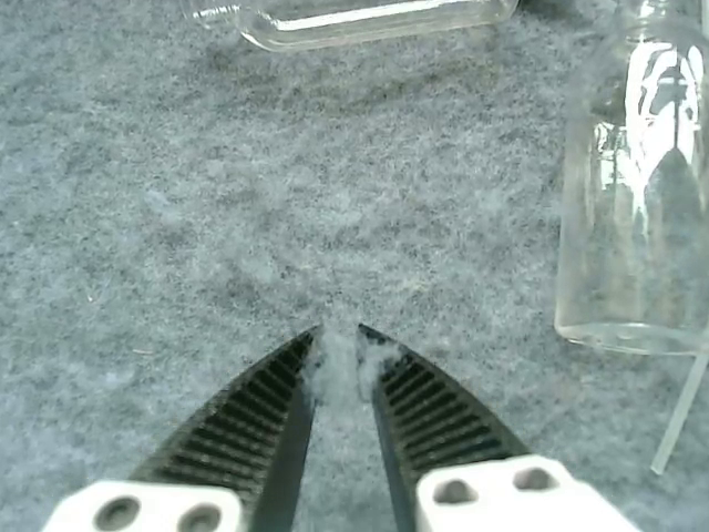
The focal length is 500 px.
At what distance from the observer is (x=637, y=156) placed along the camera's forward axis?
0.447ft

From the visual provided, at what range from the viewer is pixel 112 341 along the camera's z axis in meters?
0.16

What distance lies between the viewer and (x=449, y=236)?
0.16 metres

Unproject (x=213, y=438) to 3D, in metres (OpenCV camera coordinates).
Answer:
(-0.026, 0.032, 0.093)

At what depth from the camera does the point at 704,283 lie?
127 mm

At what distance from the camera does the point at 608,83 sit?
0.486 ft

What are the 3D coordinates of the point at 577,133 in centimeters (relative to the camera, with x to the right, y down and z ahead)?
(6.9, -4.1, 15.5)

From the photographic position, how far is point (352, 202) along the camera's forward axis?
6.64 inches

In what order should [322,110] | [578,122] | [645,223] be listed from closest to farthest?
1. [645,223]
2. [578,122]
3. [322,110]

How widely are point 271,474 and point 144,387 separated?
0.08 metres

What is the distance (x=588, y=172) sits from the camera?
0.14 m

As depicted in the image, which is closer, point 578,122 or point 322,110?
point 578,122

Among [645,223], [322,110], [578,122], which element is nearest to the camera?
[645,223]

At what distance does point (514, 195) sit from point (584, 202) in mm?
28

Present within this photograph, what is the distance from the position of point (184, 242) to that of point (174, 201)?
16 mm

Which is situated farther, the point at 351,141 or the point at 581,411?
the point at 351,141

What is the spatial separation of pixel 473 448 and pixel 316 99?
135 mm

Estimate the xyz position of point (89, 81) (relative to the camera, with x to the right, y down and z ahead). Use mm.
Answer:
(-100, -69, 189)

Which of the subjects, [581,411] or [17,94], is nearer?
[581,411]

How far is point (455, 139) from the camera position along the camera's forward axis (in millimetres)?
174

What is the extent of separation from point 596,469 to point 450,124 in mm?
117

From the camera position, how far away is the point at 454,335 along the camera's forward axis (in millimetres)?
154

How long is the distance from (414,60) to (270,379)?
0.13 metres
